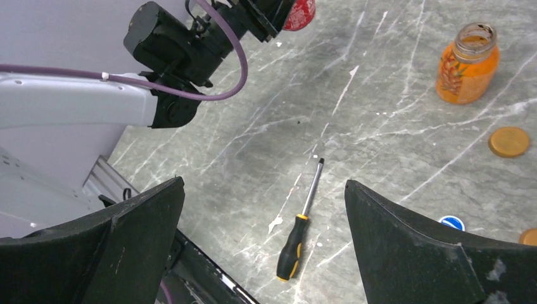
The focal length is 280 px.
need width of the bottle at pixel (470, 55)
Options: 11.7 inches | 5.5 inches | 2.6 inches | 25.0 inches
2.6 inches
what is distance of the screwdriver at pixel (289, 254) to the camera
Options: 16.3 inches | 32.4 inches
16.3 inches
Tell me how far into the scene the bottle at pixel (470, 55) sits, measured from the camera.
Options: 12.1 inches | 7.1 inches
12.1 inches
